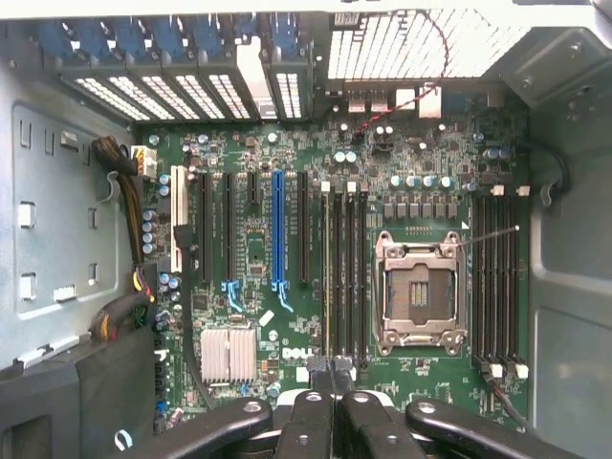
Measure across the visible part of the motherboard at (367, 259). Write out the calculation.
Real size ~ 31.6 cm
Edge pixels: (148, 259), (527, 259)
Size in pixels = 527 - 148 = 379 px
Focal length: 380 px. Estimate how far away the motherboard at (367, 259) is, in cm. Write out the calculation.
Distance = focal length * real size / size in pixels = 380 * 31.6 / 379 = 31.7 cm
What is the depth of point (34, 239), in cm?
20.4
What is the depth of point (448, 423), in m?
0.092
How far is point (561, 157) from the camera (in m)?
0.273
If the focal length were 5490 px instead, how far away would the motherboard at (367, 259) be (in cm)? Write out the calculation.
Distance = focal length * real size / size in pixels = 5490 * 31.6 / 379 = 457.7 cm
